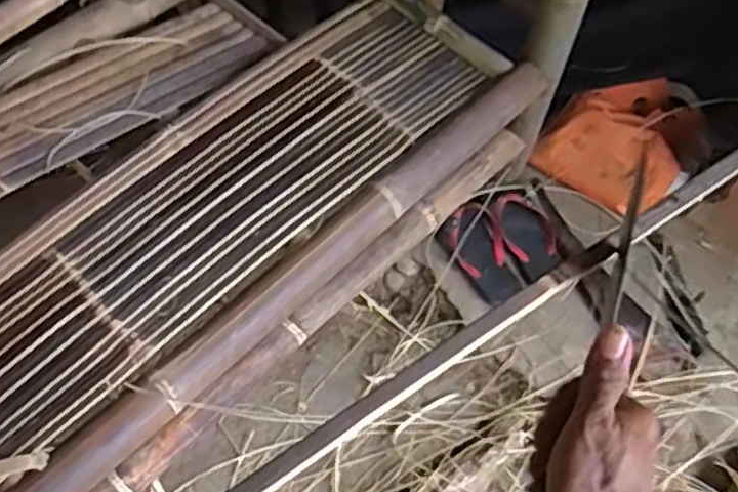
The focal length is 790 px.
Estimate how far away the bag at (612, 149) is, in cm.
157.5
